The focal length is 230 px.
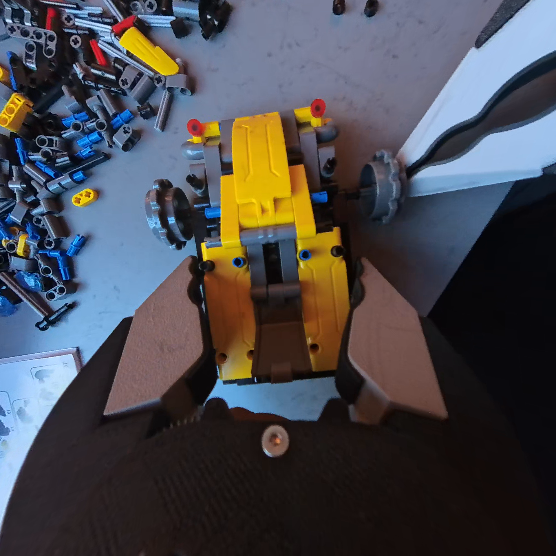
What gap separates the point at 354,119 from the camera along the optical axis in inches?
5.91

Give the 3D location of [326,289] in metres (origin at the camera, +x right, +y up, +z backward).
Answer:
(0.024, -0.006, -0.115)

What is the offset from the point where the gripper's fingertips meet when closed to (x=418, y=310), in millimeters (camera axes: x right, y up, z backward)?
(95, -37, -5)

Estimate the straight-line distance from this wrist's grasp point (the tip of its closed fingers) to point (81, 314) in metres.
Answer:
0.143

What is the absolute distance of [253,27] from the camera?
14.7 centimetres

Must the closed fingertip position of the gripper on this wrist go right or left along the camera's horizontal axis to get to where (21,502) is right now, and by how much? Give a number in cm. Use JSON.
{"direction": "left", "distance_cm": 4.9}

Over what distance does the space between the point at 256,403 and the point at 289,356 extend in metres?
0.089

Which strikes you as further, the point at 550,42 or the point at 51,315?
the point at 51,315

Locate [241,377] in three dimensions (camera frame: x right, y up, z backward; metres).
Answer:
(-0.018, -0.050, -0.118)

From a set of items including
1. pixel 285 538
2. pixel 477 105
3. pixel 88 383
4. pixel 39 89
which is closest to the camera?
pixel 285 538

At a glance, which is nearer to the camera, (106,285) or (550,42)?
(550,42)

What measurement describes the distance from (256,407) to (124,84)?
0.228 meters

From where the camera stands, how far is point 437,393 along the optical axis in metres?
0.063

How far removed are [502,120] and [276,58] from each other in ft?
0.486

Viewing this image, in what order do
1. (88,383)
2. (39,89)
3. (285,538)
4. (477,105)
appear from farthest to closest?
(39,89)
(477,105)
(88,383)
(285,538)

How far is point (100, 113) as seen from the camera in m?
0.148

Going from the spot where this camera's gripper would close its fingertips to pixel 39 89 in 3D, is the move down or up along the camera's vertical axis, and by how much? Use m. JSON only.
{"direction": "up", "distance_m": 0.104}

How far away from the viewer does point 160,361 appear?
0.071 meters

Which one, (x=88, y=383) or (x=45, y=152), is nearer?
(x=88, y=383)

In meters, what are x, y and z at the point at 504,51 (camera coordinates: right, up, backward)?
(0.090, 0.090, -0.093)

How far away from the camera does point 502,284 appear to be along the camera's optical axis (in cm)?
18.8

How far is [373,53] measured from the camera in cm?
14.7

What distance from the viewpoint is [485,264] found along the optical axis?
8.01 inches

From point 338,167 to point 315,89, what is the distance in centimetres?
5.1

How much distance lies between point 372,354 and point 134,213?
0.166m

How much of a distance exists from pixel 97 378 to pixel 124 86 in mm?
172

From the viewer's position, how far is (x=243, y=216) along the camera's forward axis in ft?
0.336
